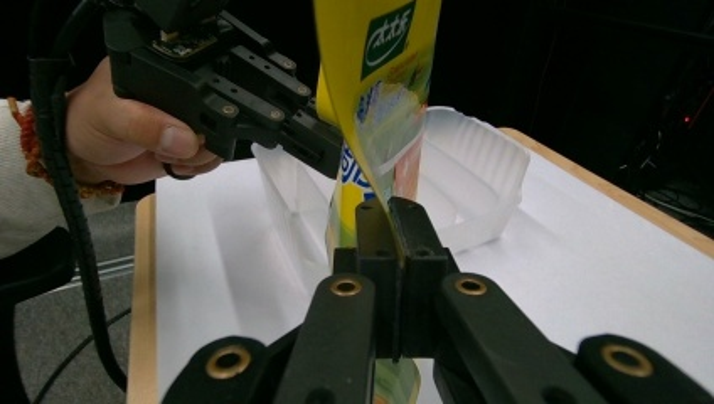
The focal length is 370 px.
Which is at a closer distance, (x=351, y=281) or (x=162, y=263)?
(x=351, y=281)

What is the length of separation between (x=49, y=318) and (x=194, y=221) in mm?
1042

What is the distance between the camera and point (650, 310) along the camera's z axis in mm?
313

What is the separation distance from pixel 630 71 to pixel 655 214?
3.489 ft

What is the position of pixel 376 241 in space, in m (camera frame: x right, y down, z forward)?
(0.005, 0.009, 0.085)

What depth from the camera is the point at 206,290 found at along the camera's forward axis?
308mm

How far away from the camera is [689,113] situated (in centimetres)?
153.3

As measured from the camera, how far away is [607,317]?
30.5cm

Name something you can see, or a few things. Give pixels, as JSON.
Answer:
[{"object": "pouch", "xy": [379, 93]}]

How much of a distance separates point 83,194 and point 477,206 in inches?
13.15

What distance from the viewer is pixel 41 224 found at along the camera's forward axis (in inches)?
10.42

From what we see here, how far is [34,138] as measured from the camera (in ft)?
0.747

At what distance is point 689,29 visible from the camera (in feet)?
3.527

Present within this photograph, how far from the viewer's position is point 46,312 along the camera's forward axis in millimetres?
1072

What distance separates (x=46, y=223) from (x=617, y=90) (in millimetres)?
1569

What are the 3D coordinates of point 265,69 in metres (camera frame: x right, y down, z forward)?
(-0.050, -0.073, 0.202)

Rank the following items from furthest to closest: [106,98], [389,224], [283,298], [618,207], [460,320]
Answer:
[618,207] → [283,298] → [106,98] → [389,224] → [460,320]

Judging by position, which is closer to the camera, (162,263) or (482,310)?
(482,310)
